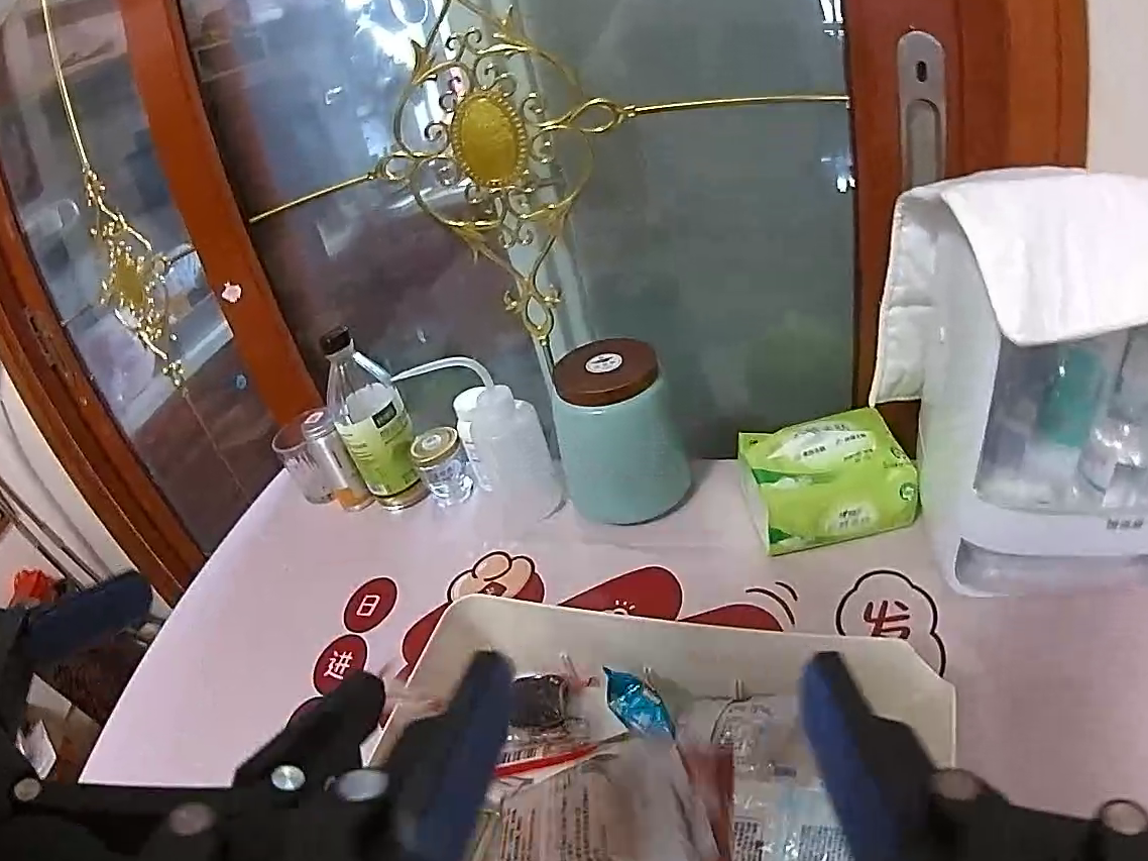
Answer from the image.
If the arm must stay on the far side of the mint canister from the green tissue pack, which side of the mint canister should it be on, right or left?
left

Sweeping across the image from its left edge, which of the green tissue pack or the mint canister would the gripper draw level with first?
the mint canister

